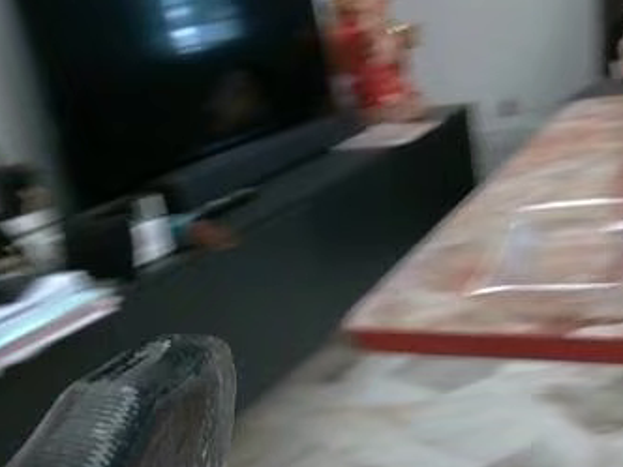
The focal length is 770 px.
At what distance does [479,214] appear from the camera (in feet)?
2.228

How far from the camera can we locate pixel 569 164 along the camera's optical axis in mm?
802

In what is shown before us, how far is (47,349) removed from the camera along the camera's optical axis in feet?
3.409

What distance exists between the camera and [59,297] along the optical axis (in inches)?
41.24

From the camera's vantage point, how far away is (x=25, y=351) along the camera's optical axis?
0.980m

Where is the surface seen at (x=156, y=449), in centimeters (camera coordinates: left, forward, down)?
(1.4, 7.2, 2.0)

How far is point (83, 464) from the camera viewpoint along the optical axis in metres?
0.066

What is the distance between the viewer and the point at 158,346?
0.091 m

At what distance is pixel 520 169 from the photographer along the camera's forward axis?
2.666ft

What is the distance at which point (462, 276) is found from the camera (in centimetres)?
53.9
